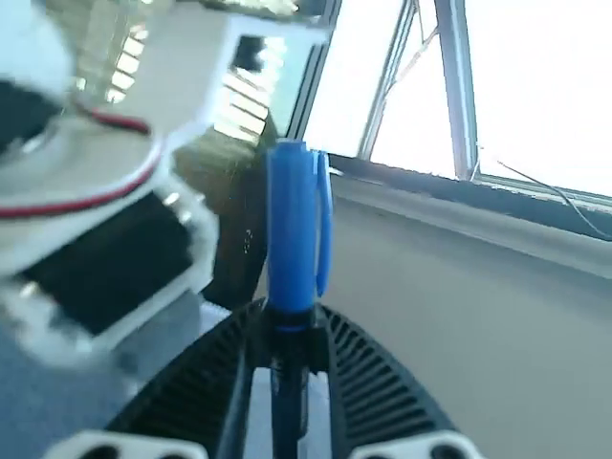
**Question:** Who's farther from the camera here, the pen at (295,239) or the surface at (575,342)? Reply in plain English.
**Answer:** Farther: the surface at (575,342)

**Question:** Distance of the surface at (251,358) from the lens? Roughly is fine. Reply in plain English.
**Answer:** I'd estimate 11 centimetres.

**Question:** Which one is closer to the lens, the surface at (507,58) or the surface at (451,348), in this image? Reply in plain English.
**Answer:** The surface at (451,348) is the nearer one.

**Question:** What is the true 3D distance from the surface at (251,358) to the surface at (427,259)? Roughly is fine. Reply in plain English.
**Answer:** 45 centimetres or so.

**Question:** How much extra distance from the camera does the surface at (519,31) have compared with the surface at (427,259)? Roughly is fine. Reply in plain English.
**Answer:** It's 29 centimetres farther away.

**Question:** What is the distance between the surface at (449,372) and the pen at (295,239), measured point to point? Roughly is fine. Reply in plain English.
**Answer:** Straight line: 44 centimetres.

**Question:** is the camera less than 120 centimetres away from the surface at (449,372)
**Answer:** Yes.

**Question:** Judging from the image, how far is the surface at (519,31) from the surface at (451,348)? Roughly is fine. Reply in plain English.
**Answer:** The distance is about 65 centimetres.

